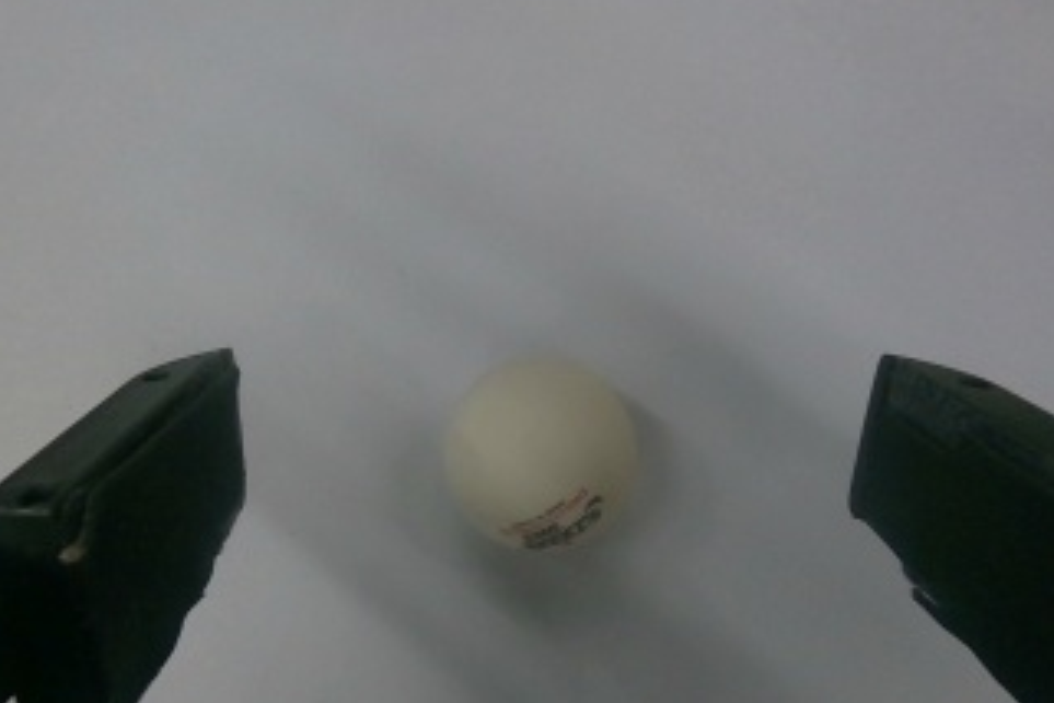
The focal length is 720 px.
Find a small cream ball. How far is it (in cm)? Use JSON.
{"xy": [540, 451], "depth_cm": 13.4}
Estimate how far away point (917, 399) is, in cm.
7.9
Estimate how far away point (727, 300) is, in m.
0.186
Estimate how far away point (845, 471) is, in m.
0.170
